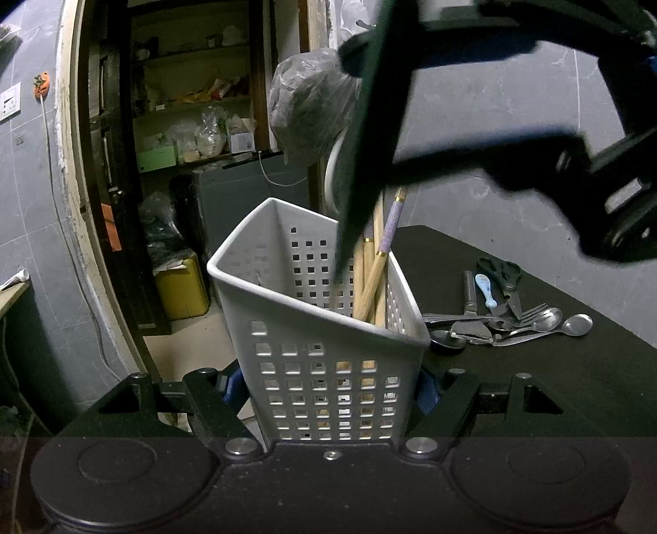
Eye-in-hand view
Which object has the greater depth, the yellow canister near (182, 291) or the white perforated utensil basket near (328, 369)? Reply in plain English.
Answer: Seen from the camera, of the yellow canister near (182, 291) and the white perforated utensil basket near (328, 369) the further one is the yellow canister.
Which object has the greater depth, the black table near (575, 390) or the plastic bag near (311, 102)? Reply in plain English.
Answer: Seen from the camera, of the black table near (575, 390) and the plastic bag near (311, 102) the further one is the plastic bag.
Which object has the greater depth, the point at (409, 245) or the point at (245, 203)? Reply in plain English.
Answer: Seen from the camera, of the point at (409, 245) and the point at (245, 203) the further one is the point at (245, 203).
